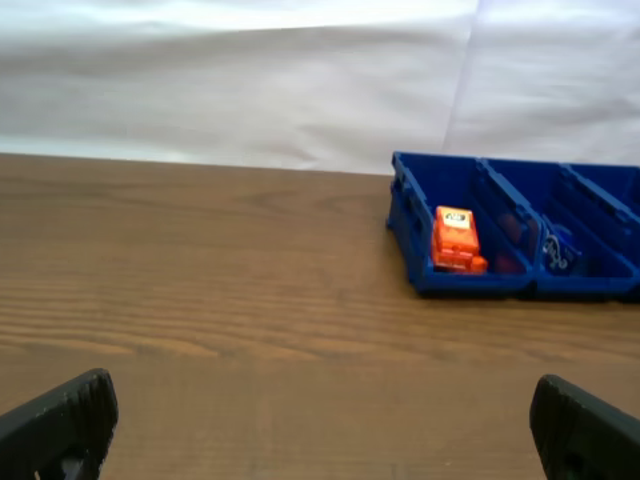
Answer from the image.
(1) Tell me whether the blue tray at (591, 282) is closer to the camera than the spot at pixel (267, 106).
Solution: Yes
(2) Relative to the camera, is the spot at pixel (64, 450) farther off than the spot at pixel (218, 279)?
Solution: No
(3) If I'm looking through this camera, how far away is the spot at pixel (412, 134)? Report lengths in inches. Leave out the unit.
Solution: 23.5
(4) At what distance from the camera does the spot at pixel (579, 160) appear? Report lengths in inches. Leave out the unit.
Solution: 24.8
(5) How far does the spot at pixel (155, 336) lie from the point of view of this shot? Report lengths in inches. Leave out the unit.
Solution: 12.9
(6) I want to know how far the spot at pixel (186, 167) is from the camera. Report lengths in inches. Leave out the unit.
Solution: 23.5
